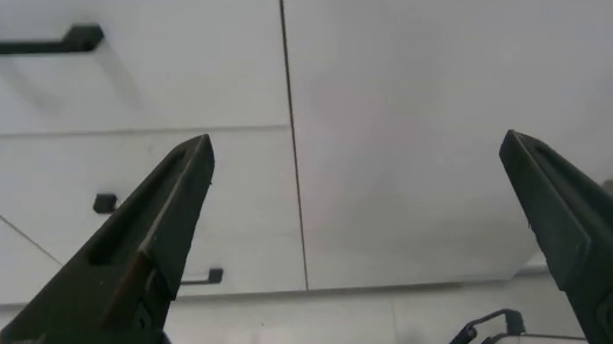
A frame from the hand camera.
How far away from the viewer does the surface at (x=579, y=25) sit? In cm, please.
29.0 centimetres.
Checking: how far is the surface at (x=453, y=39) from my camera right now? In cm, please.
29.9 centimetres.
What's the camera depth reading for the surface at (x=300, y=45)? In cm, please.
30.3 centimetres.
Compute the depth of the surface at (x=574, y=72) in camera coordinates. In cm, please.
32.7 centimetres.
How far away does the surface at (x=305, y=282) sit from the point where this was shot? In cm, please.
69.1 centimetres.
Please report the distance between the lens and the surface at (x=467, y=153). In cm, please.
41.4 centimetres.
How much distance separates the camera from the surface at (x=274, y=87)? In cm, please.
33.7 centimetres.
